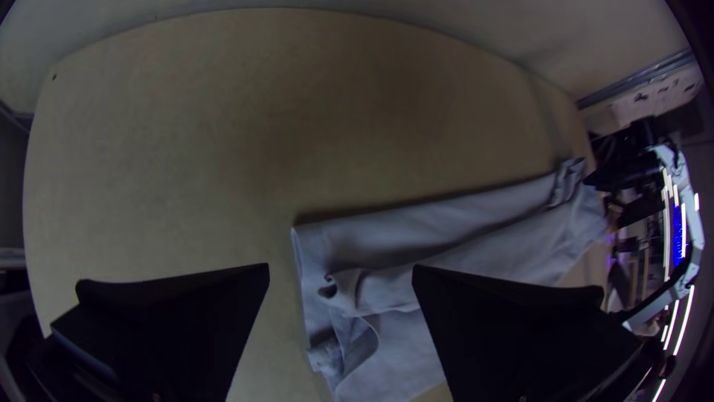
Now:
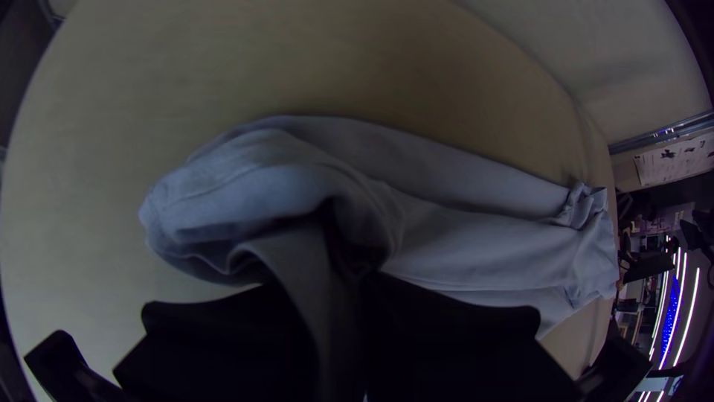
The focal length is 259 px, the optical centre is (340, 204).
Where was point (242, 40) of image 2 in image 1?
[197, 146]
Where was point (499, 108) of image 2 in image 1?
[443, 125]
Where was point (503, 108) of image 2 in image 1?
[448, 123]
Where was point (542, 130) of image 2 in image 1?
[495, 126]
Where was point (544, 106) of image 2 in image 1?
[496, 98]
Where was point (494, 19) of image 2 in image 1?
[434, 22]
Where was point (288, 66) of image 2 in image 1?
[241, 163]
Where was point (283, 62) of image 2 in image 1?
[236, 159]
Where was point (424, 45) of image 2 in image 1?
[359, 89]
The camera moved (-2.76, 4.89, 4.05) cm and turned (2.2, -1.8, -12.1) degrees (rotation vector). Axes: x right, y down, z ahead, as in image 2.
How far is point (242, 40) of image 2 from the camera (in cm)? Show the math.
Same point in image 1: (197, 146)
Lens distortion: too large to triangulate
Estimated depth ~ 13.5 cm
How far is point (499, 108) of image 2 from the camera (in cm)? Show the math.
Same point in image 1: (443, 125)
Lens distortion: too large to triangulate
Estimated depth ~ 21.4 cm
